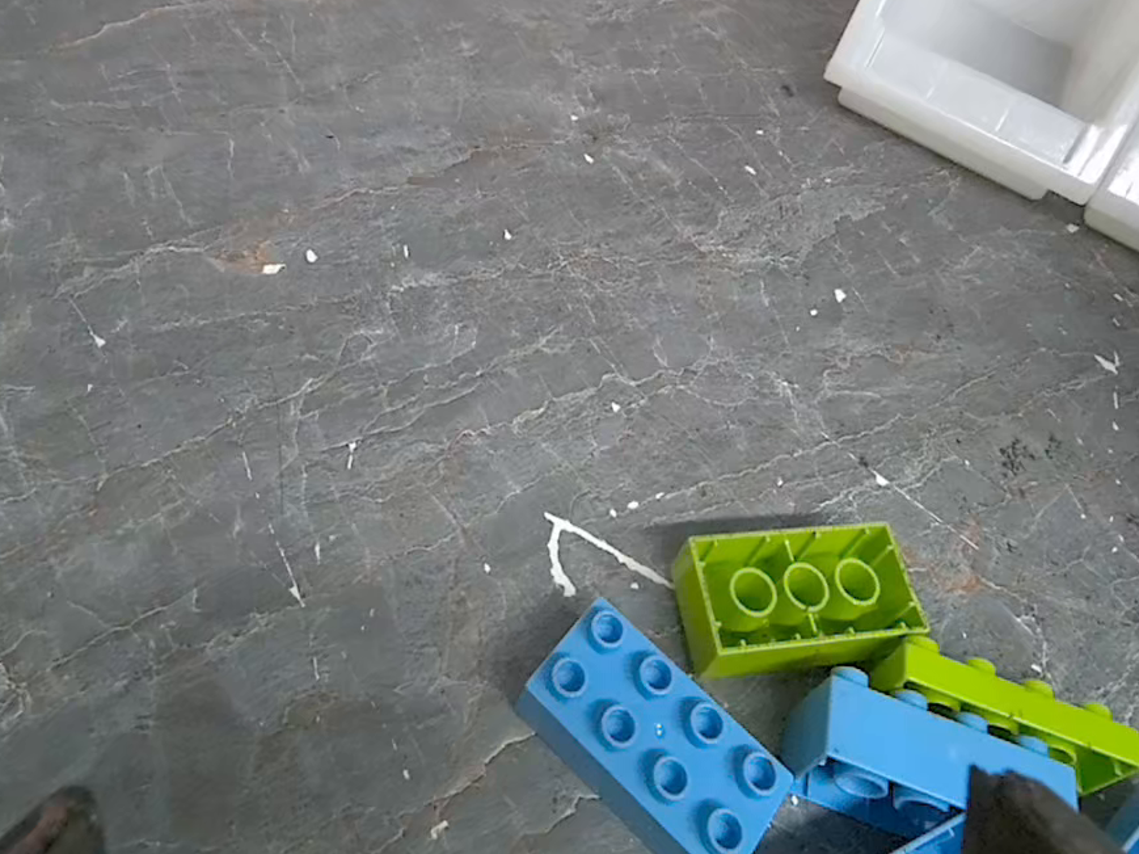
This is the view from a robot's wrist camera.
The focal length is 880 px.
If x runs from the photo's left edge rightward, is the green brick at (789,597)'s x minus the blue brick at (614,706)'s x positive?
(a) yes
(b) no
a
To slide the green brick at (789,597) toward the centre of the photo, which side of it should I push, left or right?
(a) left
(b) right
b
